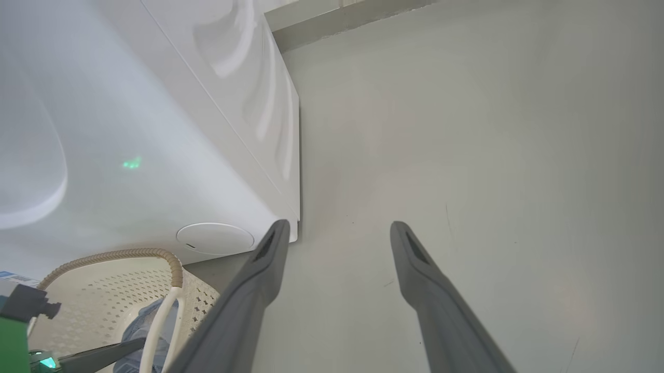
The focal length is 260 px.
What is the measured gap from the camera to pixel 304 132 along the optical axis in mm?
567

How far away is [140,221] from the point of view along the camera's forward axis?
0.318m

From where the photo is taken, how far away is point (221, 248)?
0.391m

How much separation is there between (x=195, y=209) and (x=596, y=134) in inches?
22.53

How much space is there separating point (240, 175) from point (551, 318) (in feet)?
1.192

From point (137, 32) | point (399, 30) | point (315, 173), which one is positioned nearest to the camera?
point (137, 32)

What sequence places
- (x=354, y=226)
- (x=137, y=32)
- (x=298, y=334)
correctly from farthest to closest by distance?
1. (x=354, y=226)
2. (x=298, y=334)
3. (x=137, y=32)

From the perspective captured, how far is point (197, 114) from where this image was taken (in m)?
0.221

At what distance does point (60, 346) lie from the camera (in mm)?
353

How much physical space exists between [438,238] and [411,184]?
3.93 inches

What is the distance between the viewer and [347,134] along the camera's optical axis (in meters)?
0.526

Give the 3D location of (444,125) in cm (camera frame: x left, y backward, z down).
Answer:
(-20.6, -46.3, -11.0)

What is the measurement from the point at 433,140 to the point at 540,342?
12.44 inches

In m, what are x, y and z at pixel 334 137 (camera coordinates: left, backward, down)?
(-0.006, -0.532, -0.102)

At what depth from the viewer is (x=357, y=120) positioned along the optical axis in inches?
21.43

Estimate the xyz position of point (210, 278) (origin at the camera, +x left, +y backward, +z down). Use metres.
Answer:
(0.197, -0.411, 0.151)

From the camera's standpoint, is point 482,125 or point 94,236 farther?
point 482,125

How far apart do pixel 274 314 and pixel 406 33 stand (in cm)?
75.5

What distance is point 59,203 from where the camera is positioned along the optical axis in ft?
0.910

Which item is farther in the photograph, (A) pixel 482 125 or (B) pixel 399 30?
(B) pixel 399 30

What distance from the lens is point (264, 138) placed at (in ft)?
1.157

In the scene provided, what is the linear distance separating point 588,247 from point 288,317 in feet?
1.247

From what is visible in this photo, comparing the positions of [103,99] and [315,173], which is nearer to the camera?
[103,99]
